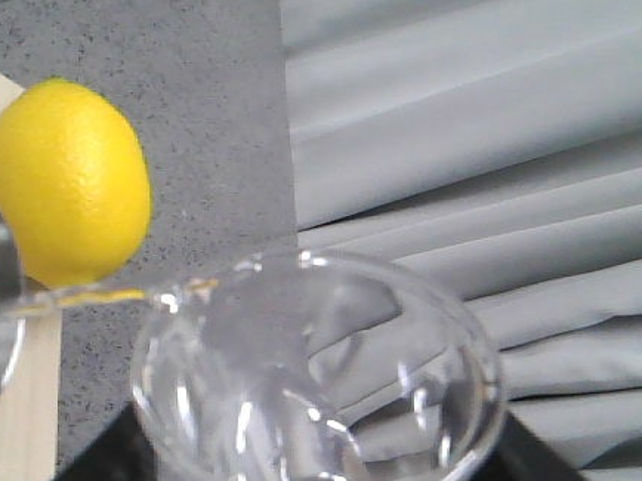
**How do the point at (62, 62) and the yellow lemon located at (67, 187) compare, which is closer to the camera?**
The yellow lemon located at (67, 187).

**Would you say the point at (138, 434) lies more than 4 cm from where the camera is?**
Yes.

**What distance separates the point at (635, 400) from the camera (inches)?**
20 in.

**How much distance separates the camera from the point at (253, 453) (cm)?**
13 cm.

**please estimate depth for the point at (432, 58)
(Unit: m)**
0.71 m.

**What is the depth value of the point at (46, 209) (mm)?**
274 mm.

